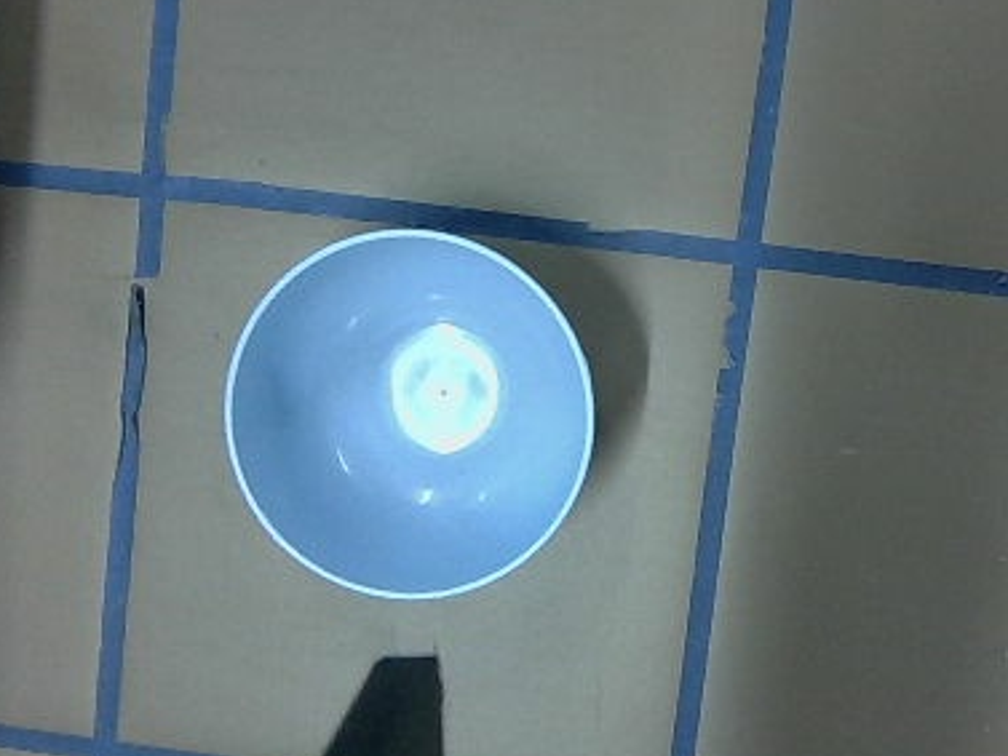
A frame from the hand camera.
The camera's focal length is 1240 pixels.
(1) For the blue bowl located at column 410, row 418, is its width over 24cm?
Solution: No
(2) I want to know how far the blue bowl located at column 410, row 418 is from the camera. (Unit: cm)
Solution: 50.2
